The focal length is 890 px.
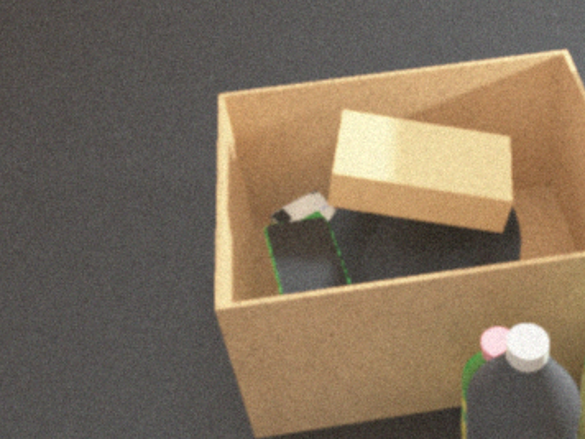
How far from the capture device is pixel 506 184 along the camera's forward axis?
906 mm

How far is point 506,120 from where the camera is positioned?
1.05 m

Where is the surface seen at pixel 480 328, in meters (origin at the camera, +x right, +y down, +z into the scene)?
(0.180, 0.104, 0.850)

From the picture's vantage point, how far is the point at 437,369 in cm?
89.5

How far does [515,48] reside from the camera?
4.411 feet

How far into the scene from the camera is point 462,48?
1361 mm

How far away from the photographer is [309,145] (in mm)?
1064

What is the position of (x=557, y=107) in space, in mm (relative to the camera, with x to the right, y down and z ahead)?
(320, -133, 1039)

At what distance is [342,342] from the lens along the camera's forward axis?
0.85 metres

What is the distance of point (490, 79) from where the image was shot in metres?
1.00

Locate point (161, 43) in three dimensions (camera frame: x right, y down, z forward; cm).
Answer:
(-21.2, -28.7, 146.9)

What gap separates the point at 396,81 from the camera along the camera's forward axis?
3.276 feet
